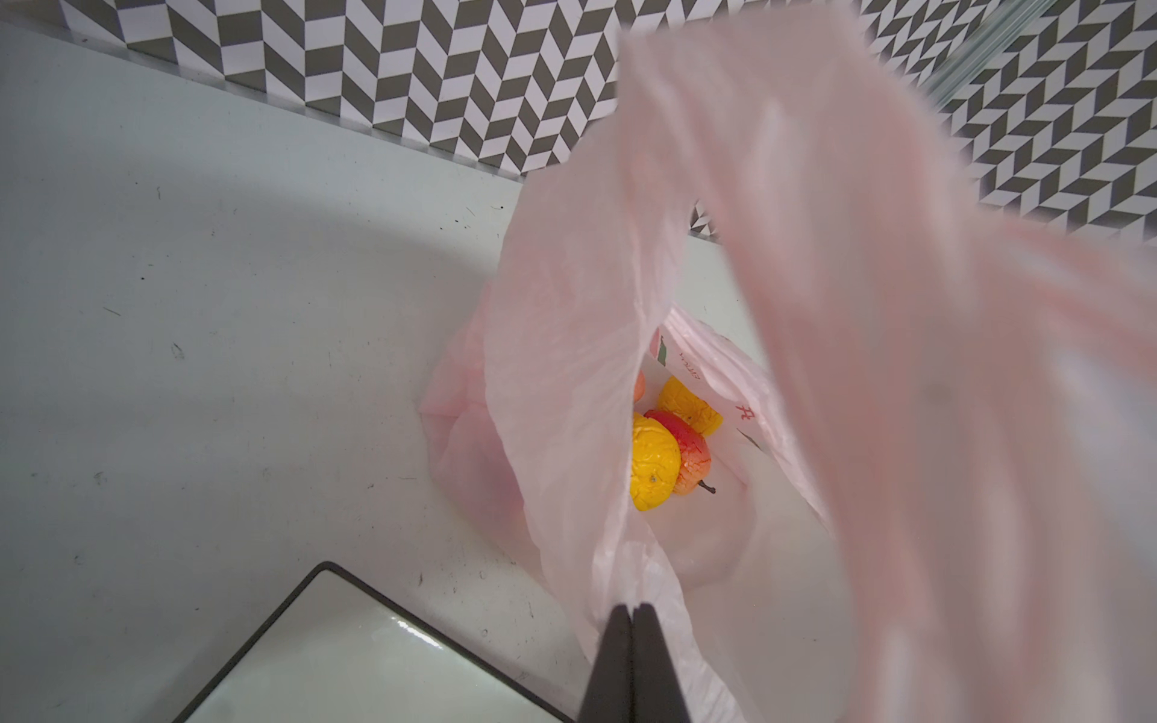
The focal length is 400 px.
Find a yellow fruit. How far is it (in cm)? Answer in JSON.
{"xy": [681, 402], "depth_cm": 34.1}
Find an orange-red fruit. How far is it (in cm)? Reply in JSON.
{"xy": [693, 445], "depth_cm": 32.7}
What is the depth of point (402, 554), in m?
0.229
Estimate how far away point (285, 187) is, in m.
0.294
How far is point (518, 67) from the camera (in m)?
0.375
